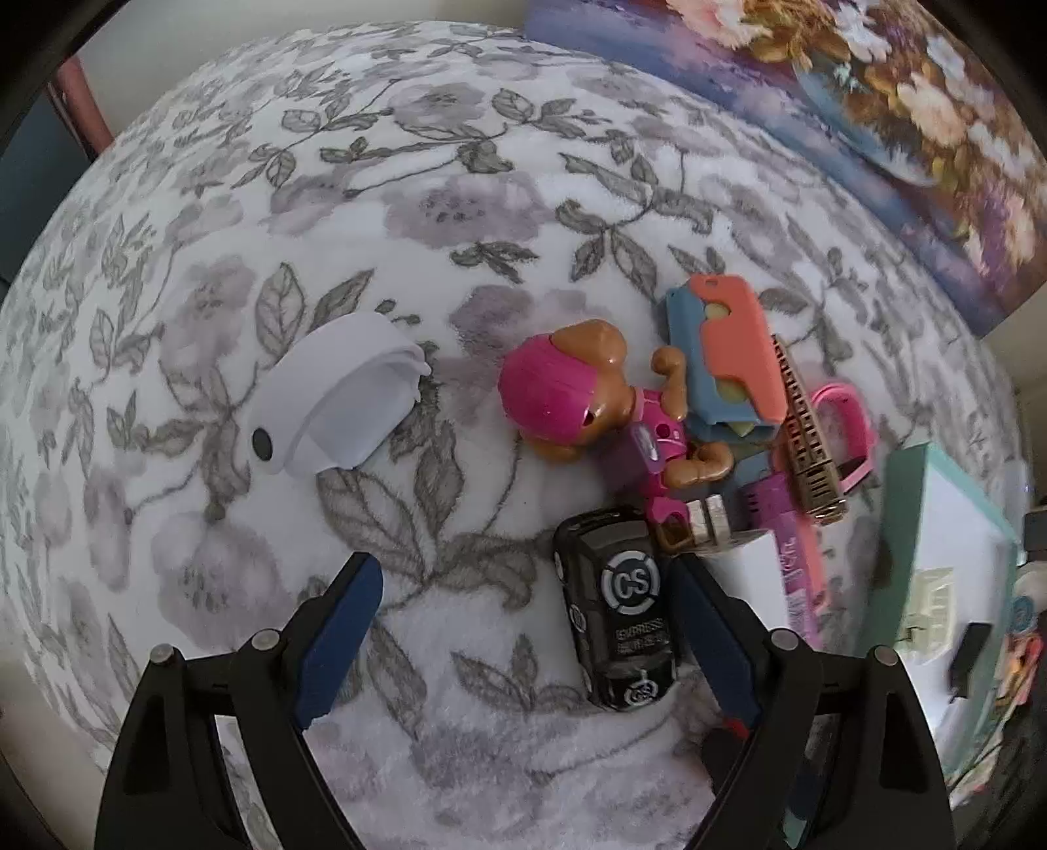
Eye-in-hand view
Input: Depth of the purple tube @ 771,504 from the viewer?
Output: Around 11.6 cm.
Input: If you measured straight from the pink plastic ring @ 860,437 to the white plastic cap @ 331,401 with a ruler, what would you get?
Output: Around 23.9 cm, point to point.
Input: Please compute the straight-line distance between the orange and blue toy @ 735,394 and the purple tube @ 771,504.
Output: approx 3.9 cm
